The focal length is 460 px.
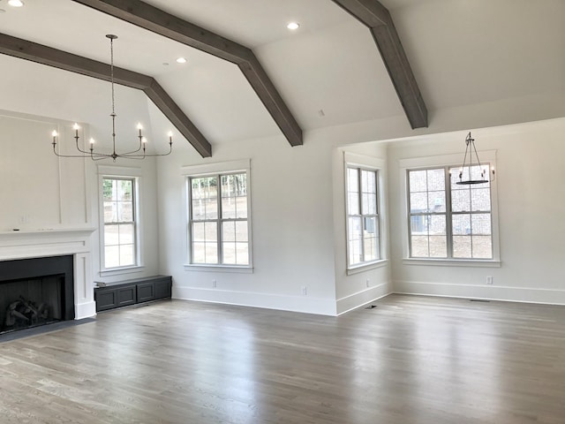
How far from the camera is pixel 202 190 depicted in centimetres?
830

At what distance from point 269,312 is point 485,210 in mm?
3873

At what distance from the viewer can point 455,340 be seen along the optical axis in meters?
5.17

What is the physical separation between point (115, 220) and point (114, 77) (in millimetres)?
2691

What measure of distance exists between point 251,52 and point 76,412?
4483 mm

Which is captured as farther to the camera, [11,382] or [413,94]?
[413,94]

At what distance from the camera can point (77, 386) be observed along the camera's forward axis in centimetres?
404

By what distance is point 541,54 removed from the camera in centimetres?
494

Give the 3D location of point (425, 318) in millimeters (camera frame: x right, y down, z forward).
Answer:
(1952, 1447, 6277)

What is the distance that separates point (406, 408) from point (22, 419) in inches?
112

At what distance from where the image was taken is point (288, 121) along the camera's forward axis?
672 centimetres

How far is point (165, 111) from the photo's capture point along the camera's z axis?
7.37 metres

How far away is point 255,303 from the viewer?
7453mm

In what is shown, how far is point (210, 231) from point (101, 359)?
361 centimetres

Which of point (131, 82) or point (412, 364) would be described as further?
point (131, 82)

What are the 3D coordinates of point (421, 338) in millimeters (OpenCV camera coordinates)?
(1595, 1453, 5293)

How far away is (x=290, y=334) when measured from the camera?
5668mm

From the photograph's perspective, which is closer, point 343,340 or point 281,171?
point 343,340

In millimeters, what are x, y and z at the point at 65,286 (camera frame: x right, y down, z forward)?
(-3191, 1098, 6793)

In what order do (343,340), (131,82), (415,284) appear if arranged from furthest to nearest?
(415,284) > (131,82) > (343,340)

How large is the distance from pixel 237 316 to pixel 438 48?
4425mm

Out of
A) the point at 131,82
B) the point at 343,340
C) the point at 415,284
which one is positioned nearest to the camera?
the point at 343,340

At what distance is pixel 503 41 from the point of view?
4.90 meters
